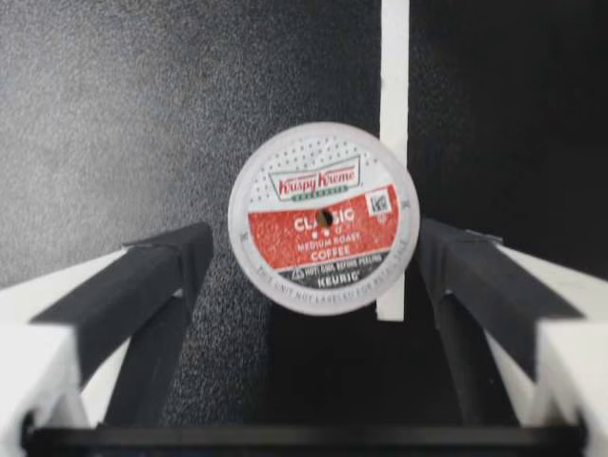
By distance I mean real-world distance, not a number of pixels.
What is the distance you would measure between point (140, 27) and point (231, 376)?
4.72 inches

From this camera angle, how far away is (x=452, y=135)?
7.79 inches

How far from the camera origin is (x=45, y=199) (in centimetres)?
19.9

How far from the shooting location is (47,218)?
0.652ft

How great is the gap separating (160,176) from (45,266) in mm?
48

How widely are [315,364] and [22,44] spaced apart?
0.478ft

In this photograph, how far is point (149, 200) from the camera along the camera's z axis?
0.199m

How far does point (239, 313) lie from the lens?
0.194 m

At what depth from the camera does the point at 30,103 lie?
0.204m

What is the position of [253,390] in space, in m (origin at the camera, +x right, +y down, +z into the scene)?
(-0.016, 0.051, 0.191)

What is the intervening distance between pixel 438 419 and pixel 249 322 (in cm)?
6.6

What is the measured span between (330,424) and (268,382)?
0.91 inches

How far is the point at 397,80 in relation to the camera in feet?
0.657

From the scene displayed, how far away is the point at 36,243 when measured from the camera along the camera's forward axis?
0.198 meters

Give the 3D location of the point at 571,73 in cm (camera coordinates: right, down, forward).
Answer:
(8.7, -5.1, 19.9)

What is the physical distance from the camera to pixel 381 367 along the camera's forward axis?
7.50 inches

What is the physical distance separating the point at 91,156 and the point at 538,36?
6.01 inches

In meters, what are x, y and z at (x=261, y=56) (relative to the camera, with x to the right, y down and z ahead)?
(-0.014, -0.057, 0.203)
